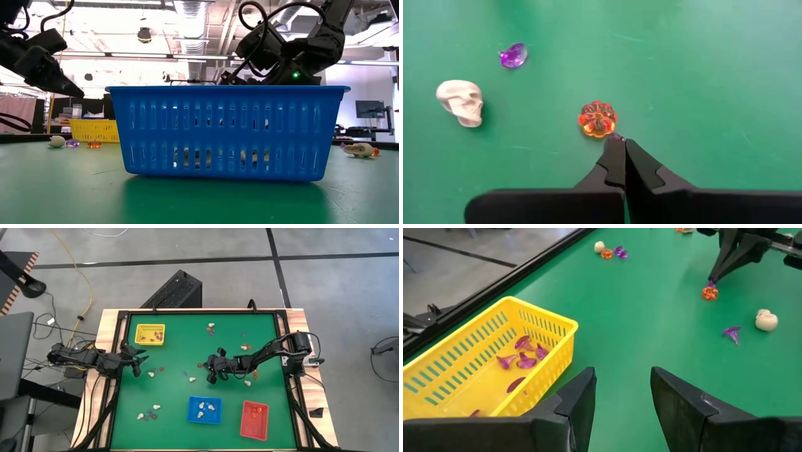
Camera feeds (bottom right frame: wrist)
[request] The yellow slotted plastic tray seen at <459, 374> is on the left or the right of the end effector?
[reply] Left, as far as I can tell.
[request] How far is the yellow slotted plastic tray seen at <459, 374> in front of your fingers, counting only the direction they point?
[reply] About 3.8 inches along the axis.
